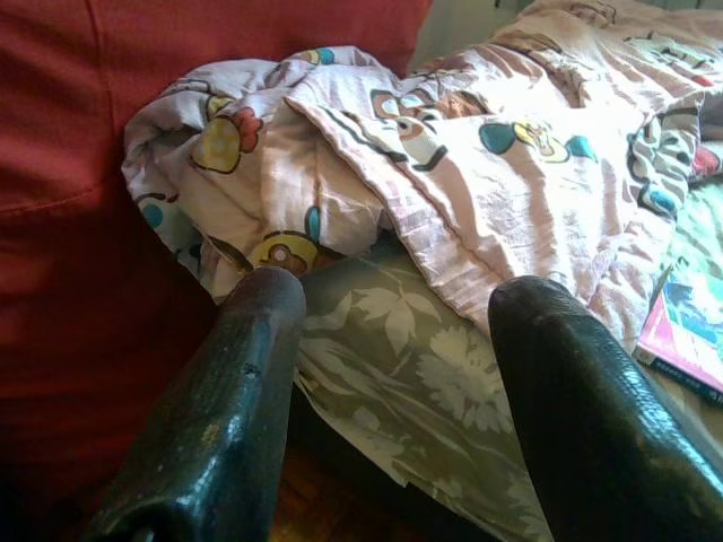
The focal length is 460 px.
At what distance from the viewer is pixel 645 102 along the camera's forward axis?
0.760 metres

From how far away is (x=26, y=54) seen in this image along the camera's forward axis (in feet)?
1.271

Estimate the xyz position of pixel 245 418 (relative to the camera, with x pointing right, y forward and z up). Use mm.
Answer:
(-15, 60, -19)

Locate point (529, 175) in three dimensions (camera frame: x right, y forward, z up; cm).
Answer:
(18.4, 50.2, 10.8)

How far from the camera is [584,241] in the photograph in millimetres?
456

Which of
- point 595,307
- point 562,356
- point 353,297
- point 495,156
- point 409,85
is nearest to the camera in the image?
point 562,356

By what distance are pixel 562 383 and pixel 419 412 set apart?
1.378 feet

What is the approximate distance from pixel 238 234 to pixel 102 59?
0.219 metres

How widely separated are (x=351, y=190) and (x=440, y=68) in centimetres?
62.3

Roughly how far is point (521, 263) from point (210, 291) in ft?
1.090

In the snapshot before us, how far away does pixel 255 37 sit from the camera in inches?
23.57

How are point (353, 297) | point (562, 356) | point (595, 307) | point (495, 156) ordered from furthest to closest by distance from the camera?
point (495, 156) → point (353, 297) → point (595, 307) → point (562, 356)

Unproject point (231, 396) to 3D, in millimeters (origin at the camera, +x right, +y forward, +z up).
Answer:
(-17, 61, -16)

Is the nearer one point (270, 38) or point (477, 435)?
point (477, 435)

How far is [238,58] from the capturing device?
0.606 m

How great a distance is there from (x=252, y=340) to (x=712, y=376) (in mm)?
424

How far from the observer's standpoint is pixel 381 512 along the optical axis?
707 millimetres

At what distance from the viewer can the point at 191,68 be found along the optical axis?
21.69 inches

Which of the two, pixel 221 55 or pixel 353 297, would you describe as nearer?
pixel 353 297

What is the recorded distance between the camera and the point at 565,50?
94.8 cm

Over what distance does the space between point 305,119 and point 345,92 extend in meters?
0.156

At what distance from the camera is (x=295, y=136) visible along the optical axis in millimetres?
455

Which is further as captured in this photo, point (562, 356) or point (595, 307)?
point (595, 307)
